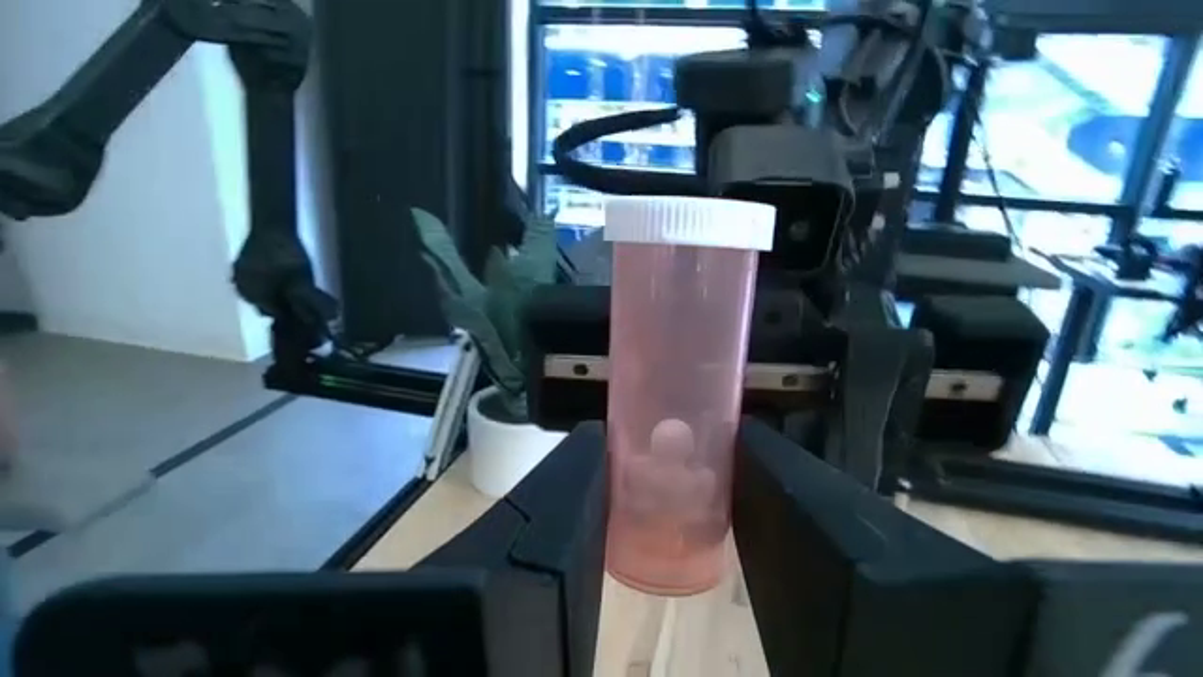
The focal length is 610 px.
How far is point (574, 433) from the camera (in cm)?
9.9
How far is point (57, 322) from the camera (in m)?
3.07
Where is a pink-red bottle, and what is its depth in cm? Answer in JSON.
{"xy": [690, 241], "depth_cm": 8.4}
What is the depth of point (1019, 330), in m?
0.20
